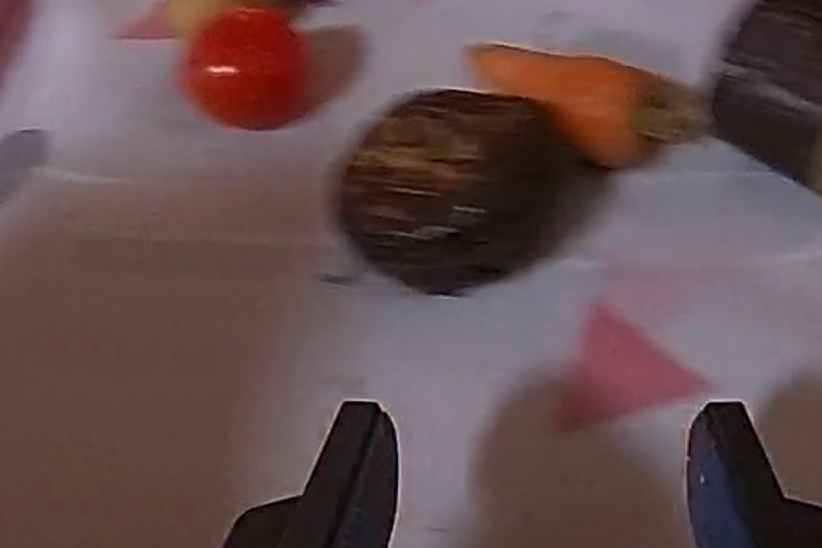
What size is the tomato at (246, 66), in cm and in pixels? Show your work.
Real span ~ 2.9 cm
Edge pixels: (246, 6), (246, 130)
Span in the image = 130 - 6 = 124 px
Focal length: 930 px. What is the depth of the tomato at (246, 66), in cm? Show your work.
Depth = focal length * real span / span in the image = 930 * 2.9 / 124 = 21.8 cm
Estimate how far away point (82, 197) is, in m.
0.204
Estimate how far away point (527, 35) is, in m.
0.221
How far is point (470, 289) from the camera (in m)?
0.171
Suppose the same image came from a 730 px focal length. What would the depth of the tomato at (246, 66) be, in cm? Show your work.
Depth = focal length * real span / span in the image = 730 * 2.9 / 124 = 17.1 cm
